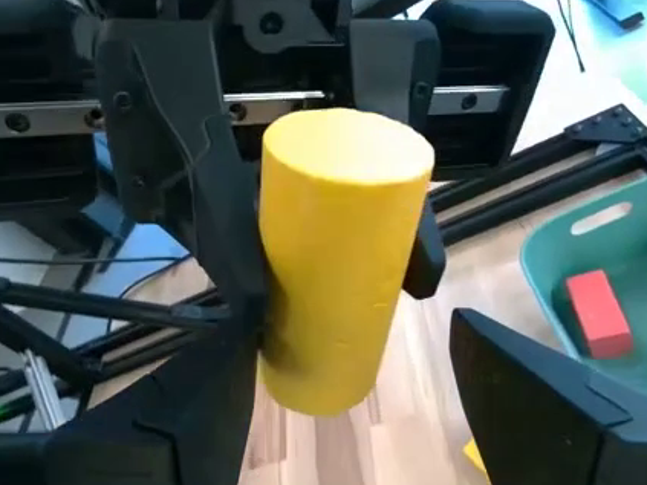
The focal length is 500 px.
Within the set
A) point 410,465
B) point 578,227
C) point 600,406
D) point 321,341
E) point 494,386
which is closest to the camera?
point 600,406

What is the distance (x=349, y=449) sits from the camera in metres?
0.447

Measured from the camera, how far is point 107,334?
0.719 metres

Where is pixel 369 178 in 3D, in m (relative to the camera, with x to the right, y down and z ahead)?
(0.008, -0.011, 0.086)

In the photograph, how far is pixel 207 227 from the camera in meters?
0.108

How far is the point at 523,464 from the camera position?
7.6 cm

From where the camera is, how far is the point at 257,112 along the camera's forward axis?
0.141 meters

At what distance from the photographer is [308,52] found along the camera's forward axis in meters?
0.138

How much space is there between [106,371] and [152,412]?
0.694 metres

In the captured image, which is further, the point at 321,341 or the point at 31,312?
the point at 31,312

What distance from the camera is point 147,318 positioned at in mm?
596

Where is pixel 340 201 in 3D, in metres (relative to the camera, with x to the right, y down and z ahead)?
(0.003, -0.007, 0.087)

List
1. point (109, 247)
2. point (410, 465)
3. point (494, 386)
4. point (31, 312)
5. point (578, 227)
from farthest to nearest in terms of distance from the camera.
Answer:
point (109, 247) → point (31, 312) → point (578, 227) → point (410, 465) → point (494, 386)

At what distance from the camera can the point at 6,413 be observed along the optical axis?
73.3cm

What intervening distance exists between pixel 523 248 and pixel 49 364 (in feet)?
1.968

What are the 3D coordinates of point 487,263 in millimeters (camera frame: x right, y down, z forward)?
(166, 22, 509)

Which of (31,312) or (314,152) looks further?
(31,312)

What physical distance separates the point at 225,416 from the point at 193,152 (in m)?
0.060

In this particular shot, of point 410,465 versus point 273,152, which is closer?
point 273,152

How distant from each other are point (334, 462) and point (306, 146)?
1.357ft

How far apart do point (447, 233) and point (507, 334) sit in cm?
46.5

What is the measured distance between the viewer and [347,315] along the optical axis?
10.2 cm

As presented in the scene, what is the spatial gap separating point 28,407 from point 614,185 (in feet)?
2.675
